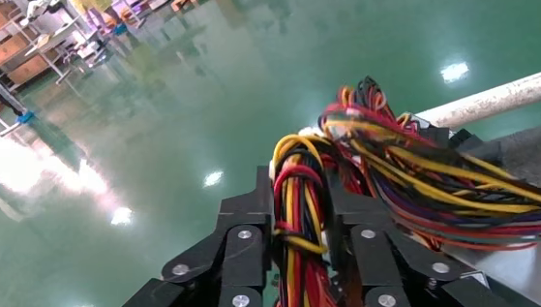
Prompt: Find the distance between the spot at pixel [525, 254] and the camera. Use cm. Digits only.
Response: 22.5

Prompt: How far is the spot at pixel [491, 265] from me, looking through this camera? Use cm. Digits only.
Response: 23.1

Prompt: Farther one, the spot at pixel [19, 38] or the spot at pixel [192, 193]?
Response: spot at pixel [19, 38]

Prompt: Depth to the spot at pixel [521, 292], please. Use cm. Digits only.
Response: 21.6

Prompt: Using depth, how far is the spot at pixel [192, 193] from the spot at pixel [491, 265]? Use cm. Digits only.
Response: 223.8

